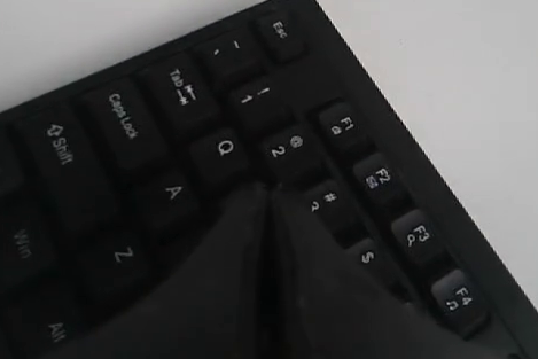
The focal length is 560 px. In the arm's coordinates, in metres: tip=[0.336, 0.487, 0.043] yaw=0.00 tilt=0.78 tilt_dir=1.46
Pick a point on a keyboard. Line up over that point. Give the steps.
Keyboard: at (47, 213)
Where the gripper would land: (241, 283)
Gap right in the image ≈ -0.054 m
Gap up in the image ≈ 0.016 m
Image right, in the arm's axes = (cos(yaw), sin(yaw)) = (cos(0.00), sin(0.00)) = (1.000, 0.000)
Image up, in the arm's axes = (-sin(yaw), cos(yaw)) = (0.000, 1.000)
Move = gap right · image right + gap up · image up = -0.054 · (1.000, 0.000) + 0.016 · (0.000, 1.000) = (-0.054, 0.016) m
Goal = tip + move = (0.336, 0.487) + (-0.054, 0.016) = (0.282, 0.503) m
Distance to move = √((-0.054)² + 0.016²) = 0.056 m
Lined up to begin with (within 0.02 m)? 0.056 ≥ 0.02, so no
